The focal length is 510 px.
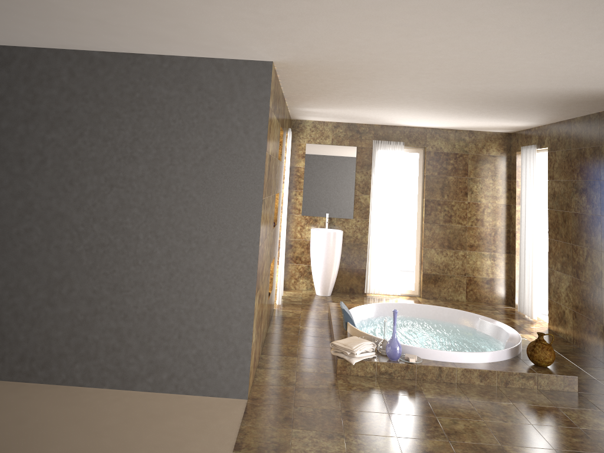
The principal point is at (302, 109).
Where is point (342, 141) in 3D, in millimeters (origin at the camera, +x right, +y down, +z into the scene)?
(614, 486, 7742)

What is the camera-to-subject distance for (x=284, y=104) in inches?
231

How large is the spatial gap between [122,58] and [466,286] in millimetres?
5904

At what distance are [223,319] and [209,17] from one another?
7.28 feet

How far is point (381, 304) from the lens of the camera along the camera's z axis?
237 inches

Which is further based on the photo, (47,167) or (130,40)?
(47,167)

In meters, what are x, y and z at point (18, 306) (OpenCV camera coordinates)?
(-2.11, 1.47, 3.79)

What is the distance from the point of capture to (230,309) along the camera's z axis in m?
3.76

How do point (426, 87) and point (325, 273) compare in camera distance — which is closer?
point (426, 87)

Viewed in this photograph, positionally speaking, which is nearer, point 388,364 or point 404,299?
point 388,364

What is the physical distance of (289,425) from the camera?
3.33 meters

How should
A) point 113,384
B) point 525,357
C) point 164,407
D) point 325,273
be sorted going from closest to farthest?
point 164,407 < point 113,384 < point 525,357 < point 325,273

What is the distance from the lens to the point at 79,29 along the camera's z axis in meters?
3.46

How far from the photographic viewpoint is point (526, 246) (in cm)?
684

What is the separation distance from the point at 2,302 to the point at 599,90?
5.03 m

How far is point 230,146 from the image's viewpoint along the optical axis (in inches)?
155

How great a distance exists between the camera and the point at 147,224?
152 inches

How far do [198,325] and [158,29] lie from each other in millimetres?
2161

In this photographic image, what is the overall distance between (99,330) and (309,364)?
71.1 inches

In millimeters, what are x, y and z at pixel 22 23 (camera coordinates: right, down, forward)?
(-1864, -570, 3401)

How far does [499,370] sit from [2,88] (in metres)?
4.66

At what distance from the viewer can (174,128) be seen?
3.95m

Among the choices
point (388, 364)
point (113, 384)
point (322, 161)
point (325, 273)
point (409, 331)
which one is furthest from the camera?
point (322, 161)
